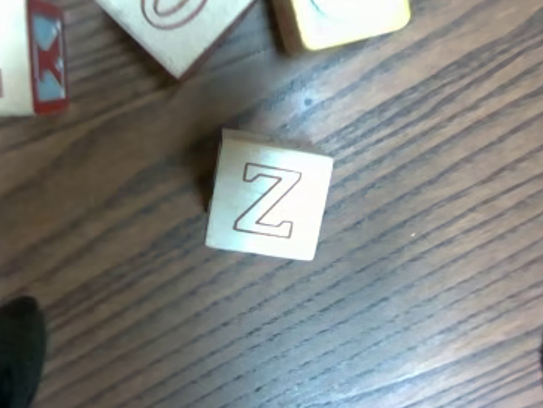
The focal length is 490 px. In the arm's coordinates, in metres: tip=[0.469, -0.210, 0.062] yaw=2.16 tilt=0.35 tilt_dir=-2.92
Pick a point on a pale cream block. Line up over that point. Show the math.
Pale cream block: at (273, 177)
Where the gripper would land: (265, 259)
Offset right in the image: about 0.003 m
Offset up in the image: about 0.024 m
Image right, in the arm's axes = (cos(yaw), sin(yaw)) = (cos(2.16), sin(2.16)) = (-0.556, 0.831)
Image up, in the arm's axes = (-sin(yaw), cos(yaw)) = (-0.831, -0.556)
Move = offset right * image right + offset up * image up = 0.003 * (-0.556, 0.831) + 0.024 * (-0.831, -0.556) = (-0.022, -0.011) m
New position = tip + move = (0.469, -0.210) + (-0.022, -0.011) = (0.447, -0.221) m
Distance to move = sqrt((-0.022)^2 + (-0.011)^2) = 0.025 m
Lined up before the move (within 0.02 m)? 0.025 >= 0.02, so no
